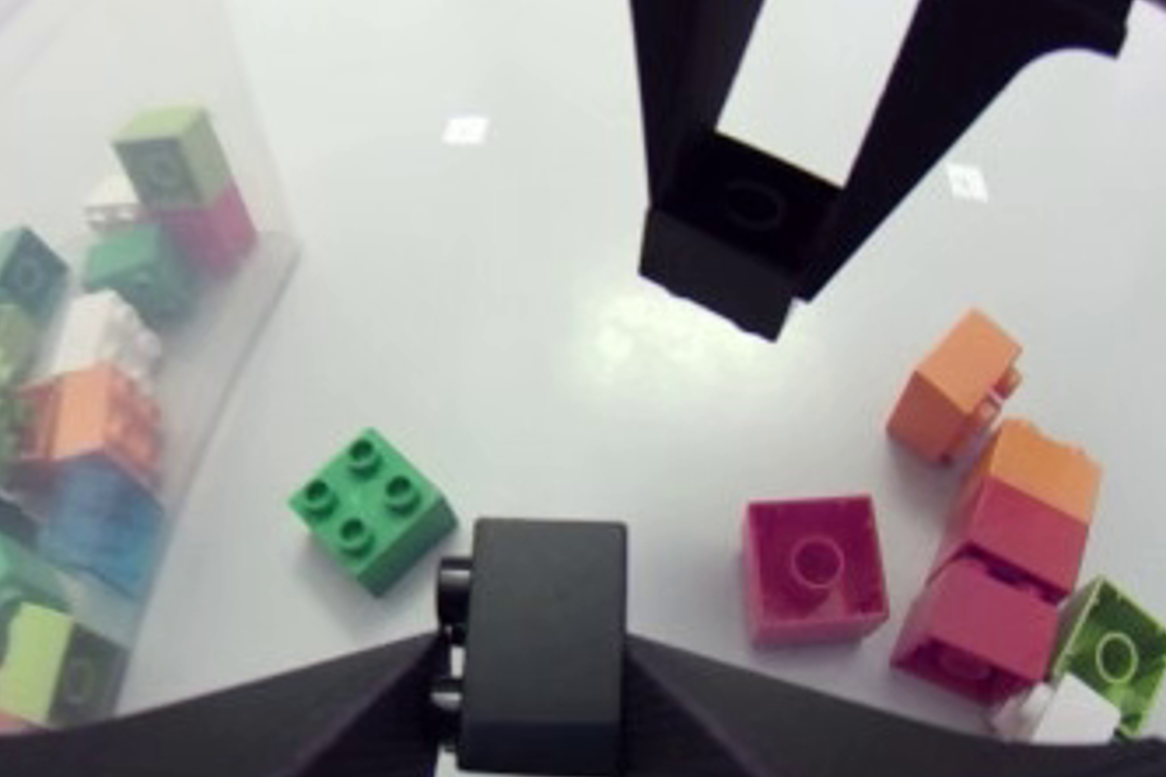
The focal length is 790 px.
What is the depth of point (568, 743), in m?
0.092
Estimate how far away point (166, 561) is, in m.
0.225
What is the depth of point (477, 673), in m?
0.095
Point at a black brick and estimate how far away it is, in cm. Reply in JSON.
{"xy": [544, 638], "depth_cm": 9.8}
